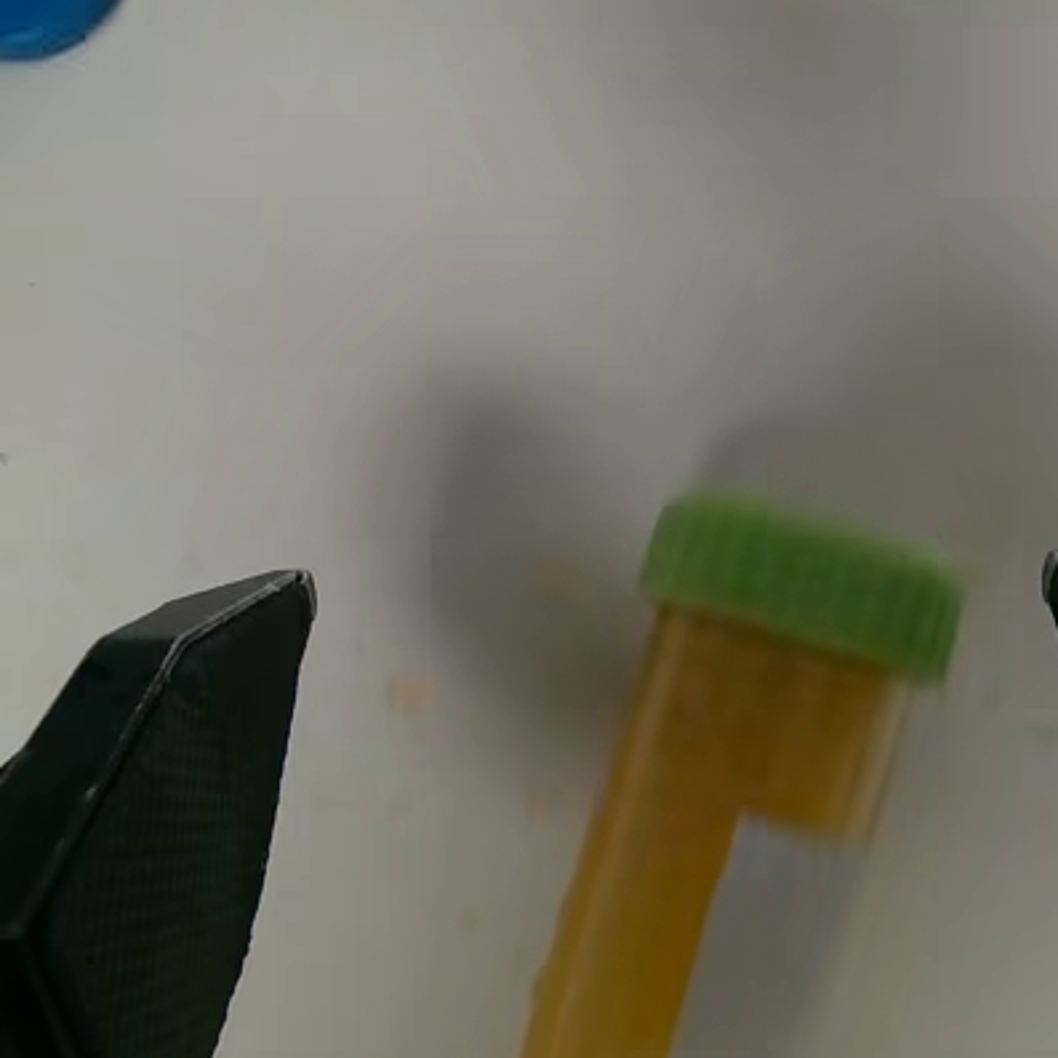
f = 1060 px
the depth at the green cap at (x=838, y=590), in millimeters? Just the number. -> 108
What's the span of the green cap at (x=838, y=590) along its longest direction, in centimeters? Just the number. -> 3.3
